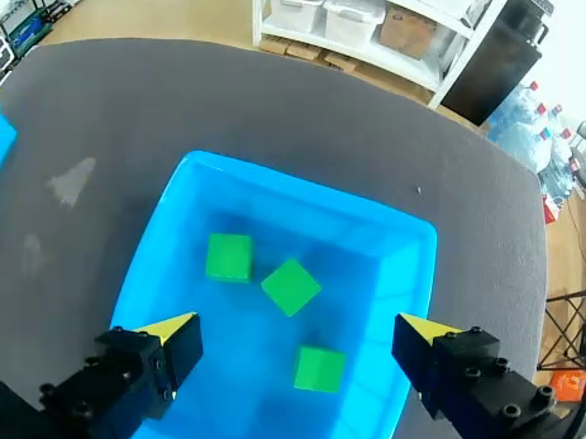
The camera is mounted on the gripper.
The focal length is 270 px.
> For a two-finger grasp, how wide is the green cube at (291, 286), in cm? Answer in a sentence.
The real width of the green cube at (291, 286) is roughly 2.9 cm.
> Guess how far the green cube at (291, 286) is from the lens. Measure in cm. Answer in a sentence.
Looking through the camera, the green cube at (291, 286) is about 16.8 cm away.
